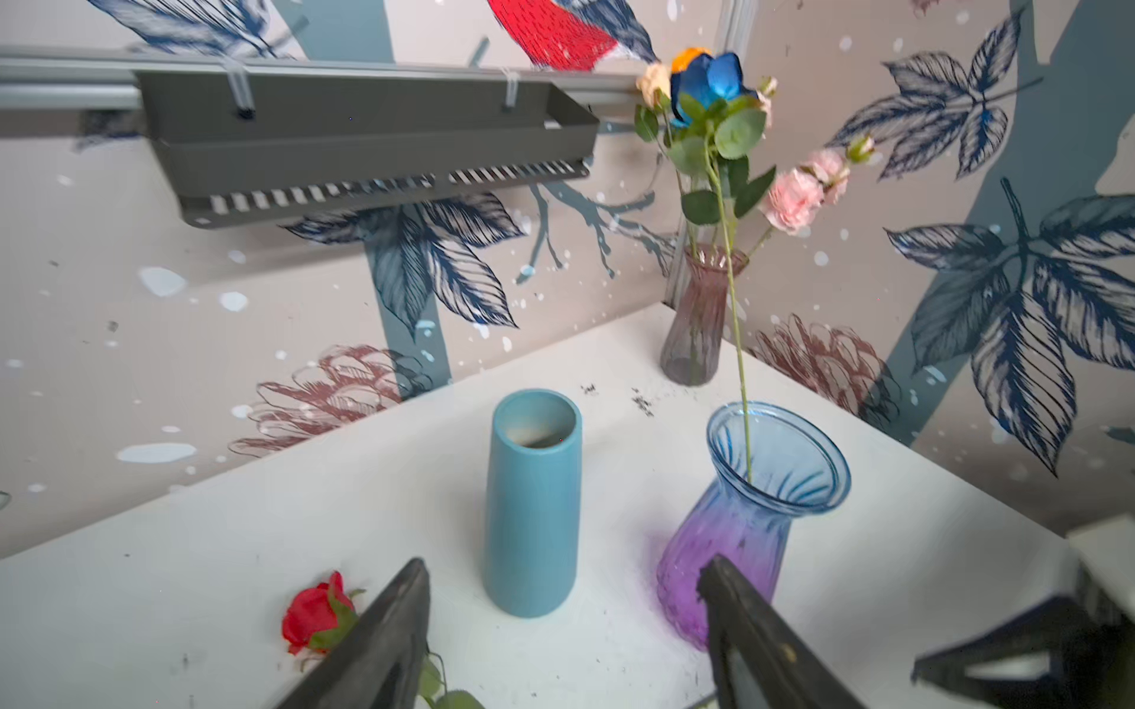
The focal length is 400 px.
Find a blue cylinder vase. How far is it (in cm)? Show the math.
Position in the image: (538, 422)
Edges: (528, 617), (538, 389)
Span in pixels = √((538 - 528)² + (617 - 389)²) = 228 px
True span ≈ 21.4 cm
Depth = focal length × true span / span in pixels = 400 × 21.4 / 228 = 37.5 cm
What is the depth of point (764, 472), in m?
0.341
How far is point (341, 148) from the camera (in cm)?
32.1
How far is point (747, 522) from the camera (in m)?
0.302
